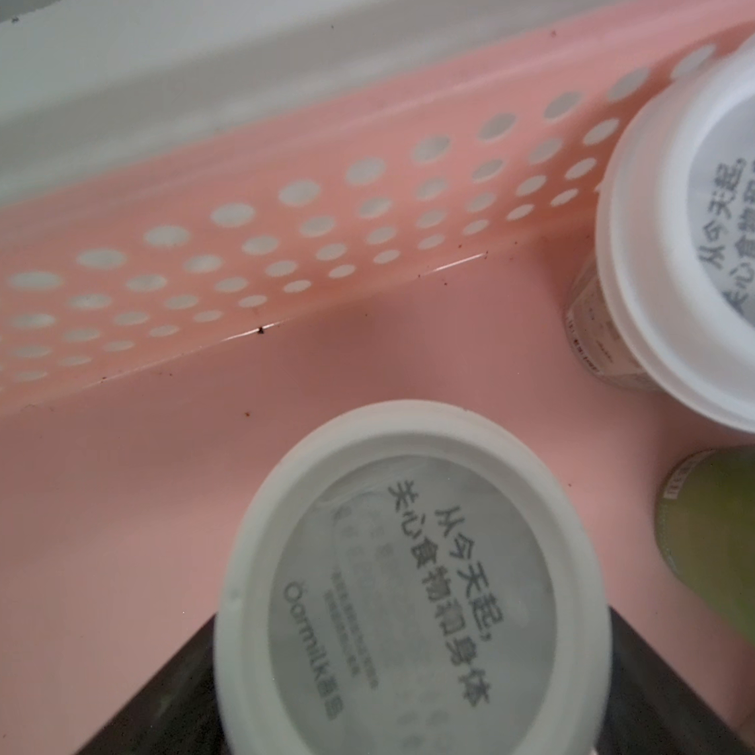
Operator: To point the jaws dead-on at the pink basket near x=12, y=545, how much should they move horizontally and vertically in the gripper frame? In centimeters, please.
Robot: left by 14.2, down by 3.2
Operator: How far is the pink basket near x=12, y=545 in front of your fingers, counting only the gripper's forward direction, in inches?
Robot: 2.0
